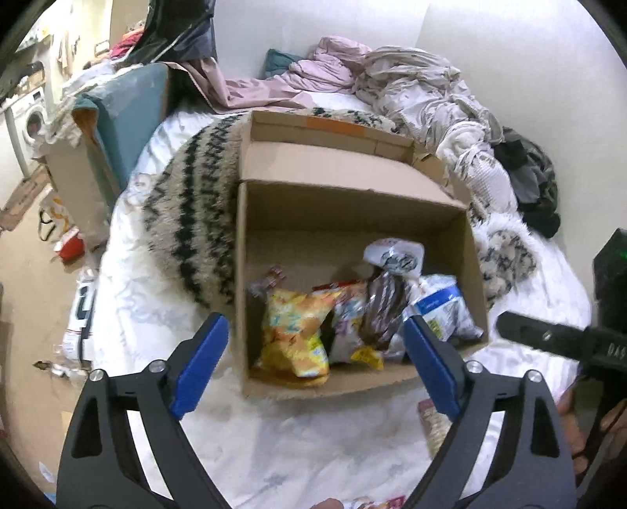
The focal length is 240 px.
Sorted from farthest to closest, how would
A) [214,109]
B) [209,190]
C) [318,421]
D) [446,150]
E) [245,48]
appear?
[245,48], [214,109], [446,150], [209,190], [318,421]

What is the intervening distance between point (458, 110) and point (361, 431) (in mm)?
943

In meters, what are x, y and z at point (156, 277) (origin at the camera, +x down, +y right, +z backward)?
(0.035, -0.214, -0.276)

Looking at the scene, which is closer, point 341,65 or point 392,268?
point 392,268

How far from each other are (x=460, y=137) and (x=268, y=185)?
0.632 metres

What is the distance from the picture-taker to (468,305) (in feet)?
0.869

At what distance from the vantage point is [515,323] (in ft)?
0.352

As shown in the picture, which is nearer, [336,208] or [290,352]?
[290,352]

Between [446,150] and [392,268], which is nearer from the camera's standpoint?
[392,268]

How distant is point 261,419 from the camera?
203 mm

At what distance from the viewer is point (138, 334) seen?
221mm

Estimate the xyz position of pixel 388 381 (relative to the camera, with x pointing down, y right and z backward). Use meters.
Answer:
(0.114, 0.064, -0.183)

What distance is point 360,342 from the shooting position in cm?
22.1

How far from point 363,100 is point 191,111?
0.920m

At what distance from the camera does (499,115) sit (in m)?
0.796

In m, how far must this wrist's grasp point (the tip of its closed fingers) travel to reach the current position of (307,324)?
0.073

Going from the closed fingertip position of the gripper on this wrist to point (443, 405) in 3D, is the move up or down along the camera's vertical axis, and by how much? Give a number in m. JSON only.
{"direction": "down", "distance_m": 0.020}

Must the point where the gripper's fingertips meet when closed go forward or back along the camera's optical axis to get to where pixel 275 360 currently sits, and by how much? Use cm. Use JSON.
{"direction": "forward", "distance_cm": 6.2}

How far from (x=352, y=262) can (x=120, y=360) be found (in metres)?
0.330

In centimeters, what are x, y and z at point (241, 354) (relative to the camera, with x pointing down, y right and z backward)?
(7.6, -5.4, -15.9)

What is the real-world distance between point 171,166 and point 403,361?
0.400 meters

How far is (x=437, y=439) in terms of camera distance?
0.204 metres

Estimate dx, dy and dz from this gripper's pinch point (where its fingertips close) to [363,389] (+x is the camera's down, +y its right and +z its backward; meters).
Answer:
(0.080, 0.040, -0.043)

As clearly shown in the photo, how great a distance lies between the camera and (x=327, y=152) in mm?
330

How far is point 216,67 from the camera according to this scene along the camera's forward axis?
23.46 inches

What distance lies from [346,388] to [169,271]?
217 mm

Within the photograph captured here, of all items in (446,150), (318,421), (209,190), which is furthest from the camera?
(446,150)
